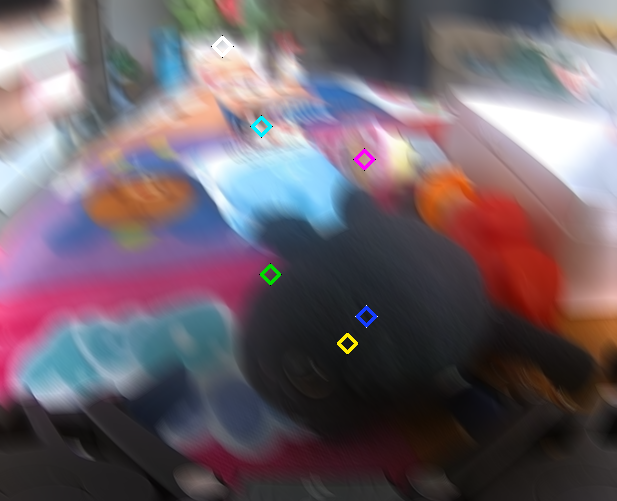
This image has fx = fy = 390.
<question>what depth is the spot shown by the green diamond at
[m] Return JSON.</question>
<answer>{"result_m": 0.108}</answer>
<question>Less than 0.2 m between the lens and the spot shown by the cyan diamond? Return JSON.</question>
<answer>{"result": false}</answer>
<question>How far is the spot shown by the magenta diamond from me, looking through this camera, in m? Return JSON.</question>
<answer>{"result_m": 0.266}</answer>
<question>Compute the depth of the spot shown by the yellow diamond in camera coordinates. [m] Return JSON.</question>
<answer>{"result_m": 0.095}</answer>
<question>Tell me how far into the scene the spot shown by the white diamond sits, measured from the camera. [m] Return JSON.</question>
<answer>{"result_m": 1.051}</answer>
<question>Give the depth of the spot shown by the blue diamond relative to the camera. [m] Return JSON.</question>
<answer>{"result_m": 0.096}</answer>
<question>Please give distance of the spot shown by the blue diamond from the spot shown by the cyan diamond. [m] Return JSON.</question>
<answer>{"result_m": 0.290}</answer>
